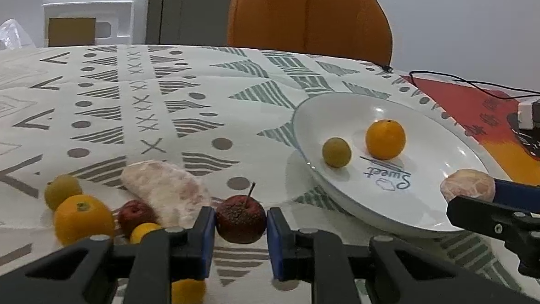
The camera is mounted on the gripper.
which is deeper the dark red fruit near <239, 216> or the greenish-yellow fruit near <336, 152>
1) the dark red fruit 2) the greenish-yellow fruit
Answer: 2
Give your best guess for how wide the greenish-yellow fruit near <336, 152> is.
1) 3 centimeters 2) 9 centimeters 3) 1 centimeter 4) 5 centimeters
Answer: 1
